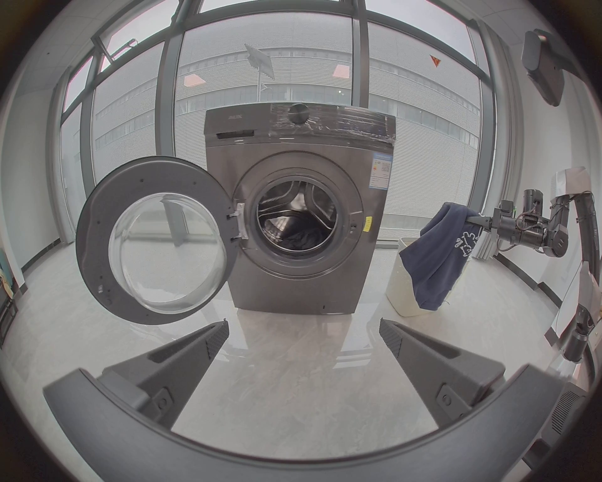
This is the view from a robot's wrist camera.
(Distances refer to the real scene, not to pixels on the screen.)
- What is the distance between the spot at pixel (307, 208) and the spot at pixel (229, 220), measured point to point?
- 0.423 meters
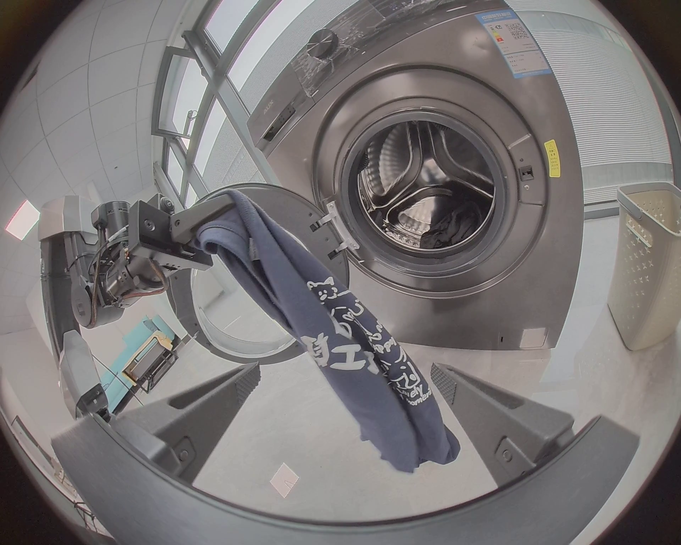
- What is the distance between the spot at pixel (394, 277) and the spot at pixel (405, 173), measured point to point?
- 0.348 meters
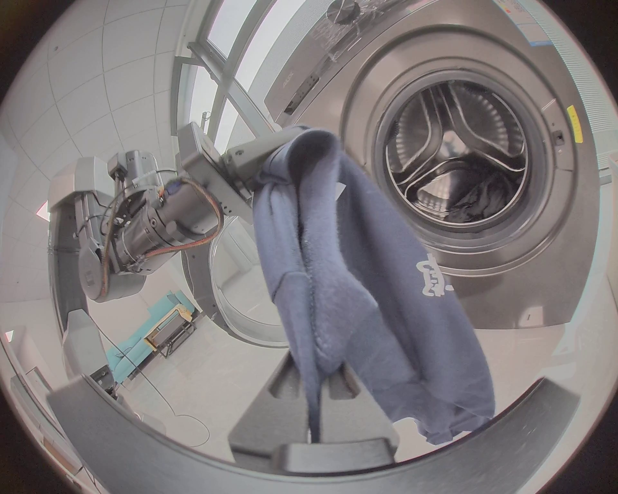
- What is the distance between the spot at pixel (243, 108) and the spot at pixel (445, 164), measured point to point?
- 1.569 meters
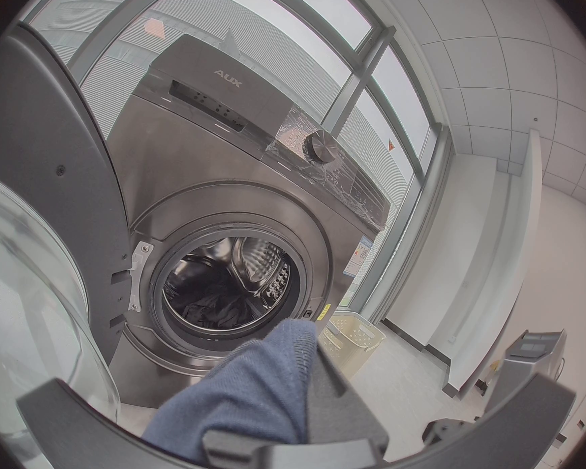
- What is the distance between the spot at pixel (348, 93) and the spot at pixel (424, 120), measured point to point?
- 1.560 meters
